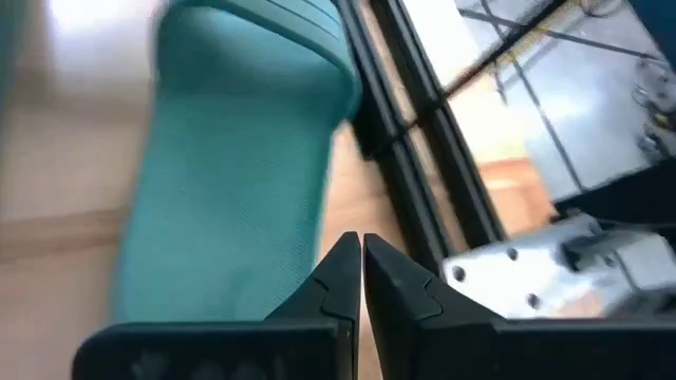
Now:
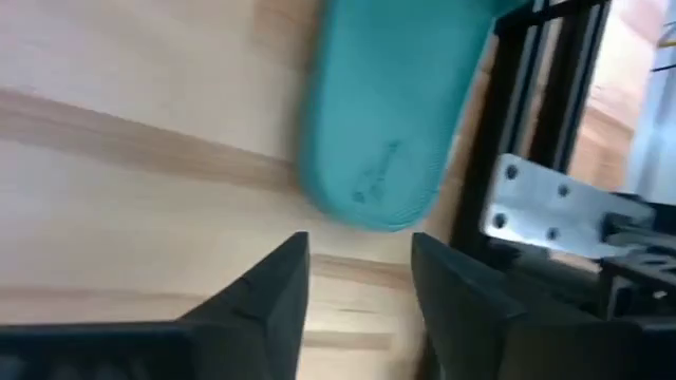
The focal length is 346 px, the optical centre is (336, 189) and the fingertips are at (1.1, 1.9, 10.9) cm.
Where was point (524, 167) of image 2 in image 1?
[467, 261]
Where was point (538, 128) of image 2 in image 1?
[454, 209]
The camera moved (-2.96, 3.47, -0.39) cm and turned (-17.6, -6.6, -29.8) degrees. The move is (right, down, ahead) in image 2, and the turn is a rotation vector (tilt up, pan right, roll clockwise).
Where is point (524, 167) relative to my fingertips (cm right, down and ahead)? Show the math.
Same point in image 1: (467, 261)
Lens distortion: small
Corrected for the turn = (467, 261) rotated by (17.6, 6.6, 29.8) degrees = (479, 225)
Shift in y = 225 - 167 = 58 px
Pixels from centre = 225 - 189 = 36 px
Depth = (focal length * move down - pixels from centre * move ahead) / shift = (346 * 3.47 - 36 * (-0.39)) / 58 = (1200.62 - (-14.04)) / 58 = 1214.66 / 58 = 20.9 cm
Right of the camera ≈ 11.5 cm
Down from the camera ≈ -1.4 cm
From the fingertips = (right, down, depth) - fingertips = (11.5, -1.4, 20.9) - (1.1, 1.9, 10.9) = (10.4, -3.3, 10.0) cm
If I closed now, would that point be between the fingertips? no
